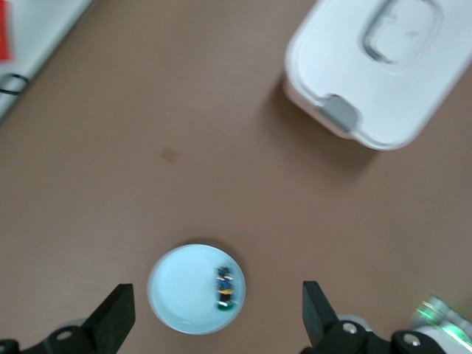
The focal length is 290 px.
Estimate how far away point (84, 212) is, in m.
0.554
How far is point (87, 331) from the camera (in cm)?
11.1
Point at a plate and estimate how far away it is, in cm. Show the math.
Pixel: (182, 285)
Endpoints: (147, 289), (245, 289)
Apparent size = 245 − 147 = 98 px
True size ≈ 19.3 cm
Depth = focal length × true size / apparent size = 290 × 19.3 / 98 = 57.1 cm
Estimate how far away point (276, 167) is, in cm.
58.1
